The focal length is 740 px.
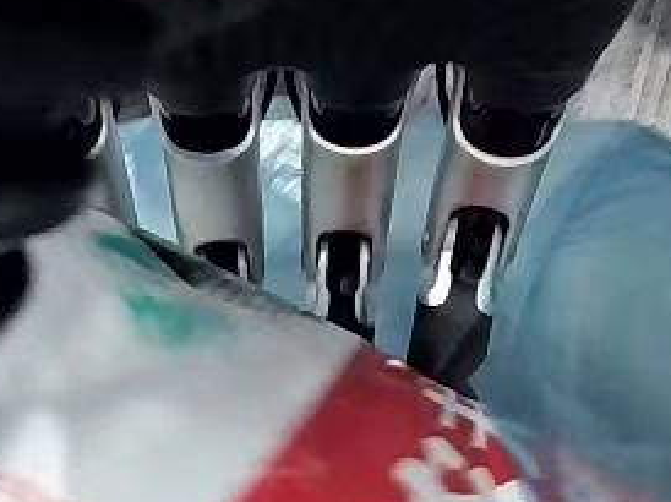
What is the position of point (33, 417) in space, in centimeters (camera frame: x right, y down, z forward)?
(-3.2, 1.7, 7.4)

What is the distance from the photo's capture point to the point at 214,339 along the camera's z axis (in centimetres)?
8.7

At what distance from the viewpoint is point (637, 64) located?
0.442 m

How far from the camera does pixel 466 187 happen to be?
0.119 metres

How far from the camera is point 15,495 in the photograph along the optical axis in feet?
0.231

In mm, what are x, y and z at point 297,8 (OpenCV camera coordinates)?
(-4, -22, 70)

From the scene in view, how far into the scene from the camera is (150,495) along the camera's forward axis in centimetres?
7.4

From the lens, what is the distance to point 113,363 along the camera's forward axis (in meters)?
0.082

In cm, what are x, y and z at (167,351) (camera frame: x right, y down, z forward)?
(-2.0, 1.2, 8.4)

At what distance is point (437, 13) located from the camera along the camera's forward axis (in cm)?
7.3

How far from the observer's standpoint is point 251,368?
0.087m

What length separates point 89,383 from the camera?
0.079 meters
